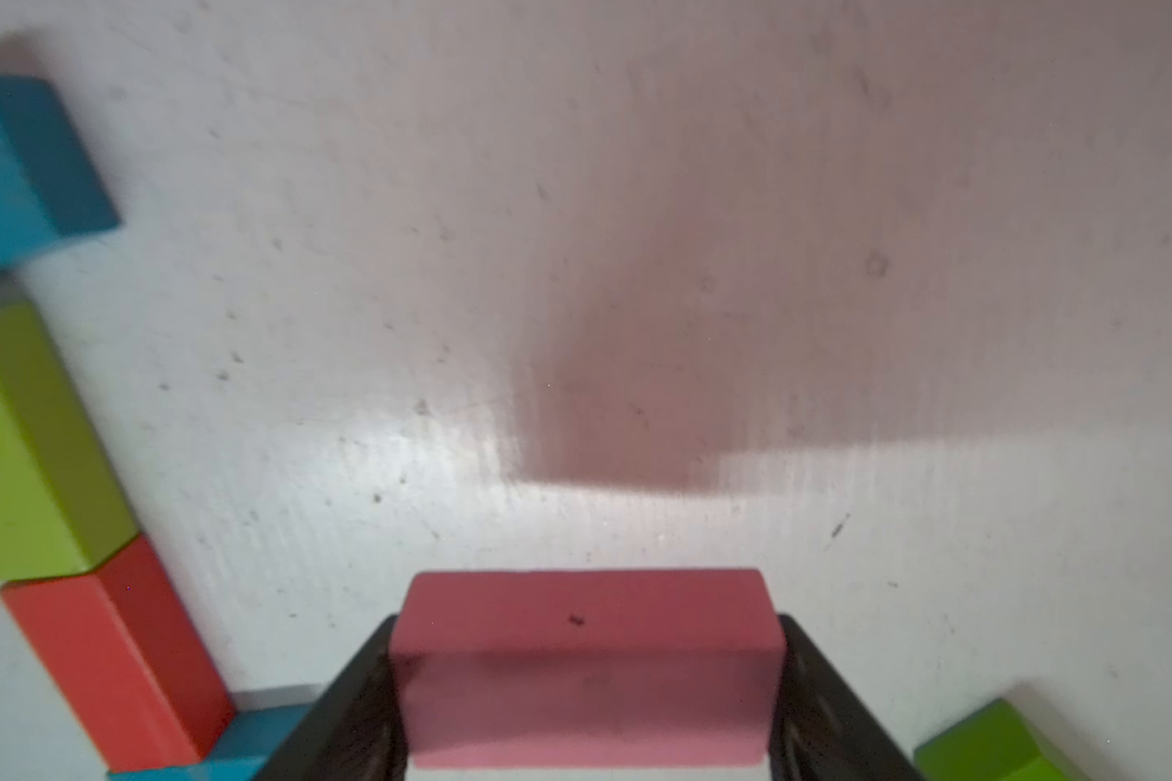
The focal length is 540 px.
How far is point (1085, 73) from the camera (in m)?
0.10
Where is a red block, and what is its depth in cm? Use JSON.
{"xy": [104, 624], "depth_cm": 13.6}
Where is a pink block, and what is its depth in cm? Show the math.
Pixel: (546, 668)
Endpoints: (393, 671), (780, 667)
Size in the image = sqrt((780 - 393)**2 + (671 - 667)**2) = 387 px
Real size ~ 5.9 cm
Distance from the camera = focal length * real size / size in the image = 540 * 5.9 / 387 = 8.2 cm
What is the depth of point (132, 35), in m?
0.10
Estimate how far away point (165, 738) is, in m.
0.15
